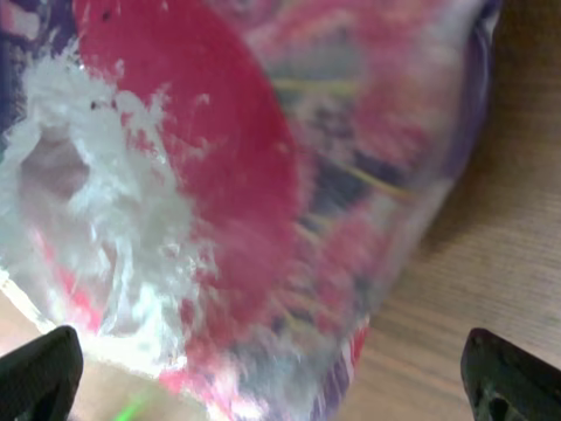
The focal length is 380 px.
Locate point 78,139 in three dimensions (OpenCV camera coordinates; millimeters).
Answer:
(-42, -15, 77)

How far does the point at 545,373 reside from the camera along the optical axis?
71mm

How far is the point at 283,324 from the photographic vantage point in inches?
2.83

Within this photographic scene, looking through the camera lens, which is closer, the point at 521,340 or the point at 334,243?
the point at 334,243

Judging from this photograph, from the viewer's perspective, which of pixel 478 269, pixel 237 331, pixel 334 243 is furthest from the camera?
pixel 478 269

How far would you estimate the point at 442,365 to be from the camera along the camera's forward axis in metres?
0.13

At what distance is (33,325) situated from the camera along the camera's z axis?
0.34 meters

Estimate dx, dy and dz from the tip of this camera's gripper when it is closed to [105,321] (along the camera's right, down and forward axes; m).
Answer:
(-0.043, -0.005, 0.004)

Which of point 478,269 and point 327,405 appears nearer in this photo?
point 327,405

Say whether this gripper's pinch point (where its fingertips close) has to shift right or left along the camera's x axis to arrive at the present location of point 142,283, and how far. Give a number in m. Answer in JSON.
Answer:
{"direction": "left", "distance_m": 0.029}

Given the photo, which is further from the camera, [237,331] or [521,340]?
[521,340]

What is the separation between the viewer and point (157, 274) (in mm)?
82

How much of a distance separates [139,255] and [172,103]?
38 millimetres

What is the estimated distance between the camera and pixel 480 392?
0.09 metres

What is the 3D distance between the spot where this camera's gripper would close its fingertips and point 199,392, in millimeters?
26

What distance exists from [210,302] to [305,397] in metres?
0.03

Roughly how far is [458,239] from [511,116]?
0.04 m

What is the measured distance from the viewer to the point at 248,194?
2.41 inches

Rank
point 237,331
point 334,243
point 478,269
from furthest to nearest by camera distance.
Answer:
point 478,269, point 237,331, point 334,243

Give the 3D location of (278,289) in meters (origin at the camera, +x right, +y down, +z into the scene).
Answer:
(0.000, 0.014, 0.068)

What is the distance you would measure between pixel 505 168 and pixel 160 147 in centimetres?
8.4

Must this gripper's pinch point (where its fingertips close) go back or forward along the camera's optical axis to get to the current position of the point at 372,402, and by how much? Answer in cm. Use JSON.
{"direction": "forward", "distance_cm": 6.6}

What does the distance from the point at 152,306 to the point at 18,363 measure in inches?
1.10

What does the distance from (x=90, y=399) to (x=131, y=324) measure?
0.33 metres

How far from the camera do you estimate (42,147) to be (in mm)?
85

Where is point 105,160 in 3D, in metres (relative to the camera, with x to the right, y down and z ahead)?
(-0.035, -0.010, 0.075)

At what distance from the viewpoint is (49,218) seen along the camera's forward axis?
3.74 inches
